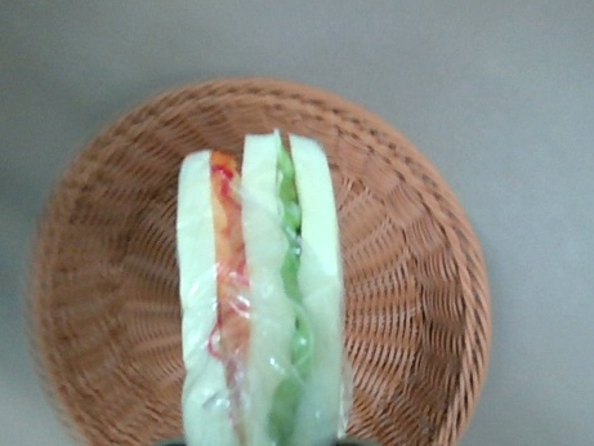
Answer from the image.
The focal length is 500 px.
Can you measure the sandwich at (259, 320) to the basket at (419, 295) (cm)? Round it. Reply in plain English.

Straight-line distance, the sandwich at (259, 320) to the basket at (419, 295): 23 cm.

Is the basket at (419, 295) located more distant from the camera compared to the sandwich at (259, 320)?

yes

Between point (160, 139) and point (76, 63), what's closest to the camera? Answer in a sentence.

Measured from the camera, the closer of point (160, 139) and point (76, 63) is point (160, 139).

please estimate depth for point (302, 221)
[cm] Round it. Answer in a sentence.

The range from the camera to point (302, 221) is 13 cm.

Between point (501, 5) and point (9, 84), what's the distance (cm)? Round it. Answer in a sentence.

The Euclidean distance from point (501, 5) to point (9, 84) measures 34 cm.

